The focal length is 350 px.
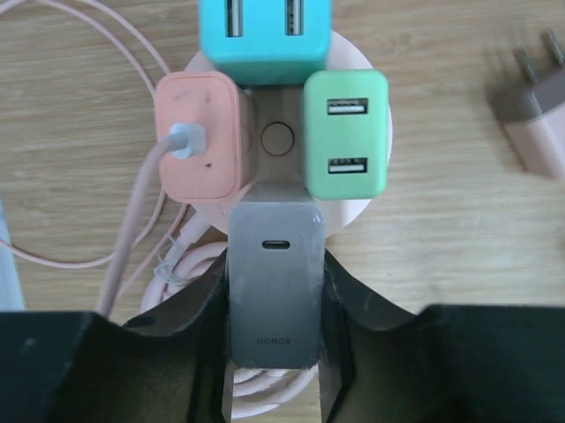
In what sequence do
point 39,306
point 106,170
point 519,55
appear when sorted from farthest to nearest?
point 39,306, point 106,170, point 519,55

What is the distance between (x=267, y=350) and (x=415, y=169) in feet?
0.39

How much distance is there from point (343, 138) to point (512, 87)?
0.12 meters

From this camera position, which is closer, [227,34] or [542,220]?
[227,34]

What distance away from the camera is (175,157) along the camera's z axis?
11.6 centimetres

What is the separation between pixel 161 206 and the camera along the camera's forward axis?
7.69 inches

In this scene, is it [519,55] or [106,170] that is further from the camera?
[106,170]

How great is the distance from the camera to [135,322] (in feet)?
0.23

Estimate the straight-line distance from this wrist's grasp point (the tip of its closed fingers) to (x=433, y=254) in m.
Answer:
0.09

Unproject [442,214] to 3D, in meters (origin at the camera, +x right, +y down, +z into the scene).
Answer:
(0.083, 0.001, 0.181)

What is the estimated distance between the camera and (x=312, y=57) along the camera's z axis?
0.349 feet

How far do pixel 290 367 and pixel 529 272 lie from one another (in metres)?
0.15

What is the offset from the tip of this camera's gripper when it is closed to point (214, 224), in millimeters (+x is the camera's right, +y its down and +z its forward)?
(-29, -13, 12)

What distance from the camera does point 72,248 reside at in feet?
0.68

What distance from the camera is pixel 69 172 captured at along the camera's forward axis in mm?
198

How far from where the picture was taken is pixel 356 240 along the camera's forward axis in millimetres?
188

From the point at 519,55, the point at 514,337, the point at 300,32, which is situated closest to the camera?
the point at 514,337

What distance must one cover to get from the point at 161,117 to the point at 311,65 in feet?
0.17

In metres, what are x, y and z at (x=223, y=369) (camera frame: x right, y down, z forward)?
(-0.019, 0.050, 0.110)

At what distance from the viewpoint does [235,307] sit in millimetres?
109

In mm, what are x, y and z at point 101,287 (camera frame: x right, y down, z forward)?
(-110, 45, 209)

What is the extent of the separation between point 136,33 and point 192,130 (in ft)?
0.36

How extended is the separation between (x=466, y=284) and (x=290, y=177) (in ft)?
0.38

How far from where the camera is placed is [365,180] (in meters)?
0.11

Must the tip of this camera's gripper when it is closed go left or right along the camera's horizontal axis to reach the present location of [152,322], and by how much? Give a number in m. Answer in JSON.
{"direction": "left", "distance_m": 0.024}

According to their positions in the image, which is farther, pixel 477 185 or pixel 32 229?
pixel 32 229

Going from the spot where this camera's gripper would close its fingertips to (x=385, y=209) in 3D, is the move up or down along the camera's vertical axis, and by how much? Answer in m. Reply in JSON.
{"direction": "up", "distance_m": 0.020}
